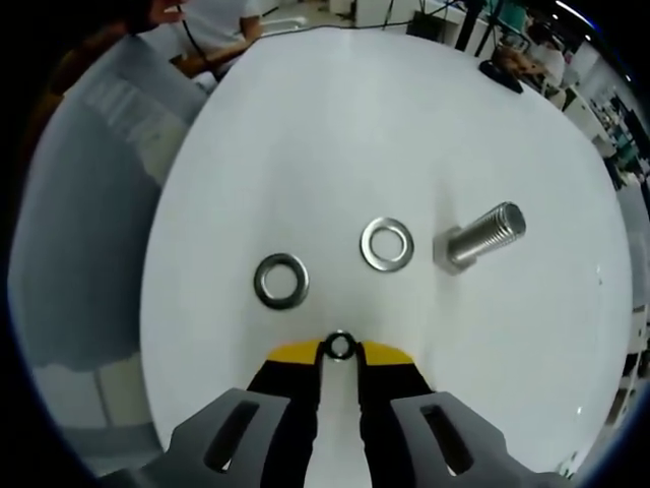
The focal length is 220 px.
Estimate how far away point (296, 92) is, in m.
0.18
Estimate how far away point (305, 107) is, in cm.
17.2
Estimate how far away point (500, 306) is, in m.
0.12
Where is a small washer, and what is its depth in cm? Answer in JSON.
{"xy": [287, 259], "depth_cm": 13.4}
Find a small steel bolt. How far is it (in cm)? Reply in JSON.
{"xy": [500, 228], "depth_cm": 7.5}
